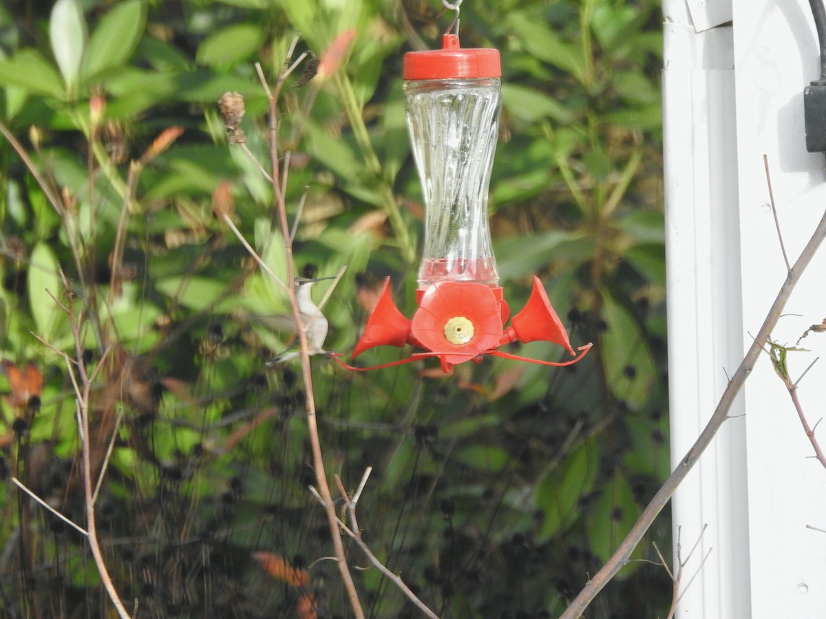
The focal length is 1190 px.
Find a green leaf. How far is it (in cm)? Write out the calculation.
Position in the image: (625, 355)
Endpoints: (606, 292), (639, 408)
Size in pixels = sqrt((639 - 606)**2 + (408 - 292)**2) = 121 px
Physical size ~ 10.8 cm
Distance from the camera = focal length * physical size / size in pixels = 1190 * 10.8 / 121 = 106.2 cm
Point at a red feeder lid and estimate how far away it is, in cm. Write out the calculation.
Position in the image: (451, 62)
Endpoints: (404, 63), (498, 60)
Size in pixels = sqrt((498 - 404)**2 + (63 - 60)**2) = 94 px
Physical size ~ 5.7 cm
Distance from the camera = focal length * physical size / size in pixels = 1190 * 5.7 / 94 = 72.2 cm
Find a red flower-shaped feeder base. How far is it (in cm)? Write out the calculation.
Position in the image: (462, 326)
Endpoints: (333, 355), (590, 346)
Size in pixels = sqrt((590 - 333)**2 + (355 - 346)**2) = 257 px
Physical size ~ 15.9 cm
Distance from the camera = focal length * physical size / size in pixels = 1190 * 15.9 / 257 = 73.6 cm
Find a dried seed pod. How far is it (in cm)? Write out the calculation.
Position in the image: (233, 115)
Endpoints: (230, 92), (236, 143)
Size in pixels = sqrt((236 - 230)**2 + (143 - 92)**2) = 51 px
Physical size ~ 2.8 cm
Distance from the camera = focal length * physical size / size in pixels = 1190 * 2.8 / 51 = 65.3 cm
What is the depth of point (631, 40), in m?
1.02
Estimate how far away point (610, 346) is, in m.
1.06
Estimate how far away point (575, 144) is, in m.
1.06
